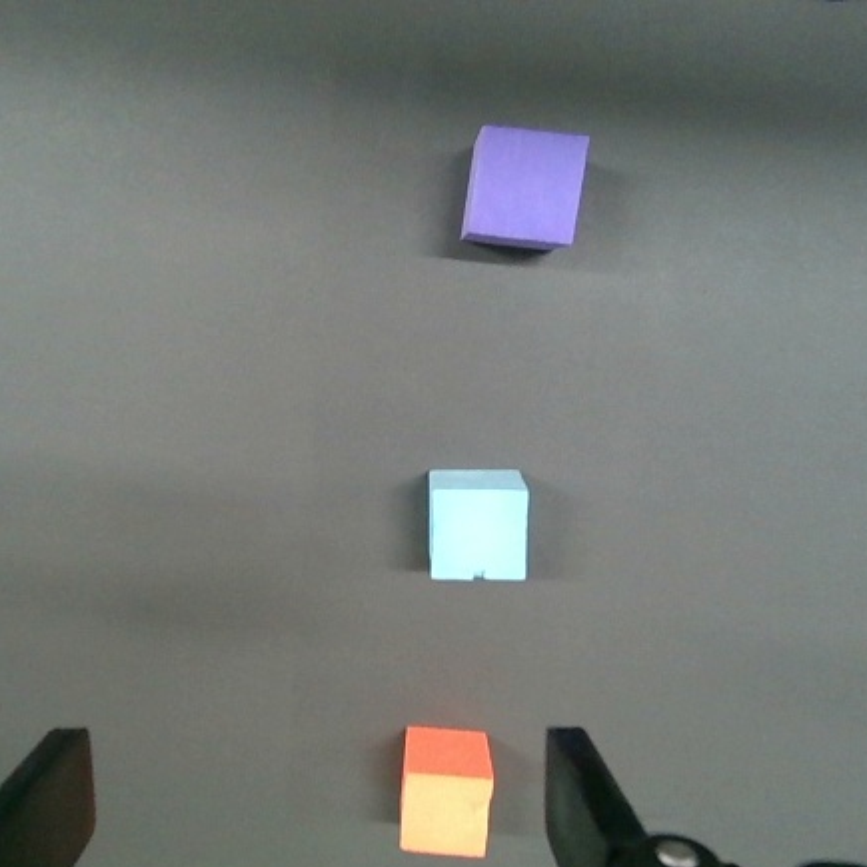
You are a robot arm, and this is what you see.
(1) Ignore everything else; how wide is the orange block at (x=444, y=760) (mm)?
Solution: About 61mm across.
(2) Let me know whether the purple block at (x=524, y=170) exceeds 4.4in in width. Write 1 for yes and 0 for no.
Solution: 0
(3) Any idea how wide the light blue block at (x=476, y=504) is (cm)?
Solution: The light blue block at (x=476, y=504): about 6.1cm.
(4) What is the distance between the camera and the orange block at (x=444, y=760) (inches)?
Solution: I'd say 21.7in.
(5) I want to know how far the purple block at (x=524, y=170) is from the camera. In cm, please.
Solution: It's about 44.4cm away.
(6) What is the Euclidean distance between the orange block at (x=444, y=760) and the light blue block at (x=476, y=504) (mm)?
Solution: Around 194mm.
